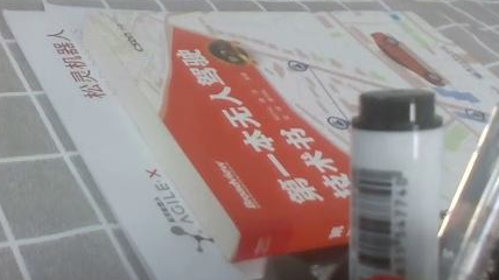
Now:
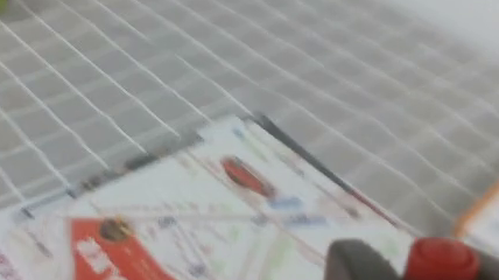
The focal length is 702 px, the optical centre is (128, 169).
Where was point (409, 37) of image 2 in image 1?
out of view
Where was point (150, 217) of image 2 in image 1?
[279, 56]
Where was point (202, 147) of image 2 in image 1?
[347, 15]
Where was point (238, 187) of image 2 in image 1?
[394, 63]
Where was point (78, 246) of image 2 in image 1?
[180, 53]
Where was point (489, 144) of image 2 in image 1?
out of view
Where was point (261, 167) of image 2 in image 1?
[424, 54]
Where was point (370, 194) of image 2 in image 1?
out of view
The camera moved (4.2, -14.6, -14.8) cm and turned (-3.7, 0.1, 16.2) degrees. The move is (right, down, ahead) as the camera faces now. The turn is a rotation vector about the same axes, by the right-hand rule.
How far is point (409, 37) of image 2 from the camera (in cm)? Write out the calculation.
Same point in image 1: out of view, so can't triangulate
Depth by eye ≈ 78.1 cm
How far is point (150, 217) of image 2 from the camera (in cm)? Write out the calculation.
Same point in image 1: (279, 56)
Lens distortion: small
Without the rotation = (279, 56) rotated by (3.7, -0.1, -16.2) degrees = (235, -29)
Parallax in y = -29 - 217 = -246 px
Pixels from centre = -29 - 169 = -198 px
Depth = (focal length × move down - pixels from centre × move ahead) / parallax = (702 × (-14.6) - (-198) × (-14.8)) / (-246) = (-10249.2 - 2930.4) / (-246) = -13179.6 / (-246) = 53.6 cm
